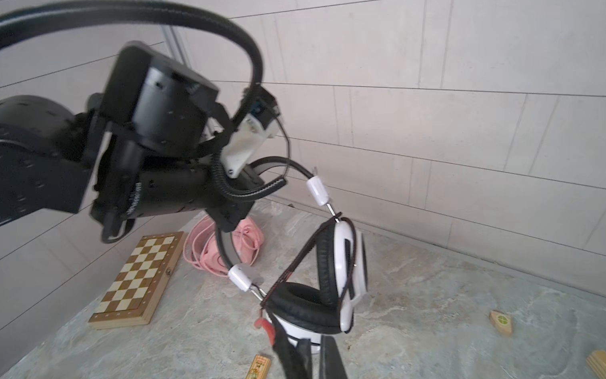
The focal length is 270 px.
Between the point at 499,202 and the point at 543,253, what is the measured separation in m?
0.129

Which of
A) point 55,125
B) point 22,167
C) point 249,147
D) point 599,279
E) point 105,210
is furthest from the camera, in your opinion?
point 599,279

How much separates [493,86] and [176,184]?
1.538 ft

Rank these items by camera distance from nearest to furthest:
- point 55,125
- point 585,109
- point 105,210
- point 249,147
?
point 55,125
point 105,210
point 249,147
point 585,109

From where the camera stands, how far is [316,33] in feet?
1.760

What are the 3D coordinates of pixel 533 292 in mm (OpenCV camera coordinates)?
(440, 184, 485)

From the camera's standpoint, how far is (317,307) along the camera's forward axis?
12.25 inches

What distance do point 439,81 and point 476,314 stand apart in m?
0.398

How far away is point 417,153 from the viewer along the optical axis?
1.803ft

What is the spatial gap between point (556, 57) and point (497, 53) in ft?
0.228

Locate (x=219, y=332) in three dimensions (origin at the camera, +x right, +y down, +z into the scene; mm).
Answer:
(-167, 270, 543)

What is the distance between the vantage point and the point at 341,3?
1.580ft

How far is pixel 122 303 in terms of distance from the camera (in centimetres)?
60.5

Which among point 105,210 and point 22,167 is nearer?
point 22,167

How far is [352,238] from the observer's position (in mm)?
321

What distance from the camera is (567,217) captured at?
17.63 inches

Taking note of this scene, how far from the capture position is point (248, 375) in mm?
455

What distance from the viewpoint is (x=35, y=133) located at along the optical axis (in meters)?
0.176

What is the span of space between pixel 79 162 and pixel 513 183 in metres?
0.603

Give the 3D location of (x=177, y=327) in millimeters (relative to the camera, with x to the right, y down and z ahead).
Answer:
(-262, 272, 570)

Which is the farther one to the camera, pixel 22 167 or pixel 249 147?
pixel 249 147

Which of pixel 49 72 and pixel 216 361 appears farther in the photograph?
pixel 49 72

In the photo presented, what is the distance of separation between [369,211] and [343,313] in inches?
16.63
